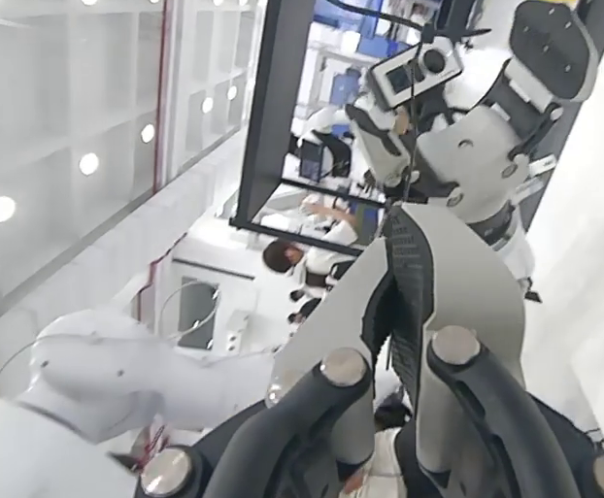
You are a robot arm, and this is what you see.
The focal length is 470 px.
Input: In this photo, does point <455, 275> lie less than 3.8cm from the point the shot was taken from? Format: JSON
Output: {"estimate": false}
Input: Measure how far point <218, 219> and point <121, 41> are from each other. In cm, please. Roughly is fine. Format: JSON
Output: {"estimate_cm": 179}
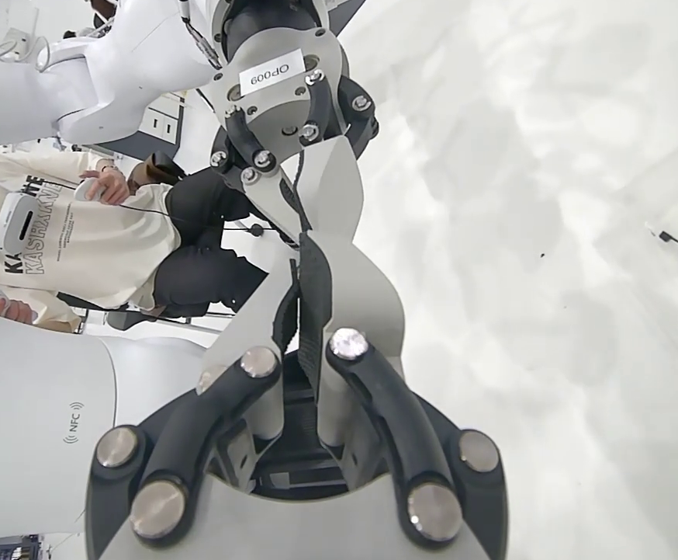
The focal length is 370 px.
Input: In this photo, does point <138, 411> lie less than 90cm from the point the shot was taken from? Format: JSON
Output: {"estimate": true}
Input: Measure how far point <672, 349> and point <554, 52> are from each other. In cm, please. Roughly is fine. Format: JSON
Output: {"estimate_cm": 19}
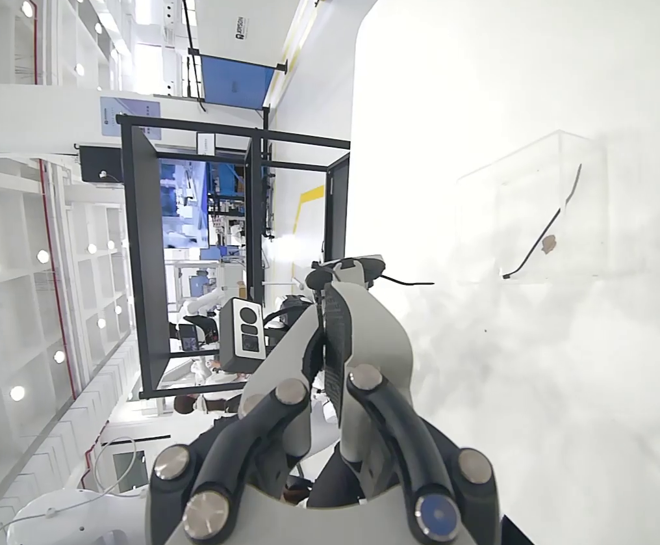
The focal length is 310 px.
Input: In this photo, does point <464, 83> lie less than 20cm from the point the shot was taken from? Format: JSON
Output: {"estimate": false}
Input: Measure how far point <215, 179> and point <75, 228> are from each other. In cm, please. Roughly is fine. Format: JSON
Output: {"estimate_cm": 179}
